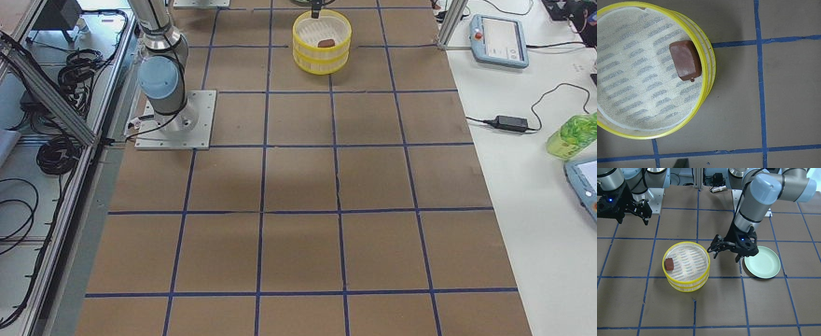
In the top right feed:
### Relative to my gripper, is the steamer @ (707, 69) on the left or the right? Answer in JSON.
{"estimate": "left"}

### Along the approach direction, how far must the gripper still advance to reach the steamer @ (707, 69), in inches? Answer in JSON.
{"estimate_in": 8.3}

